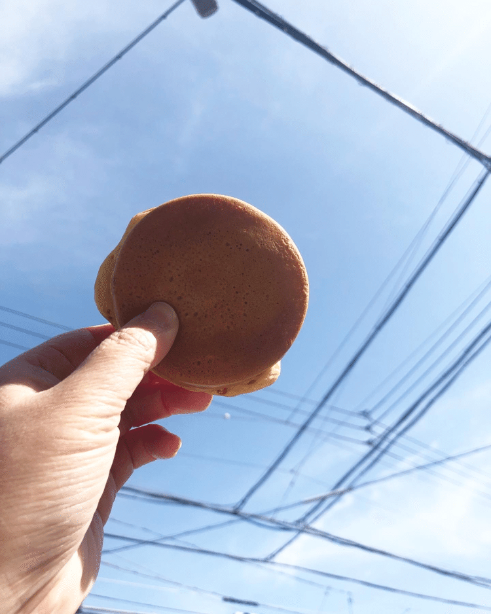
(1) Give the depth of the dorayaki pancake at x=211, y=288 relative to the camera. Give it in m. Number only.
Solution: 0.185
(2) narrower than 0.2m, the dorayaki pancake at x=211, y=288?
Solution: yes
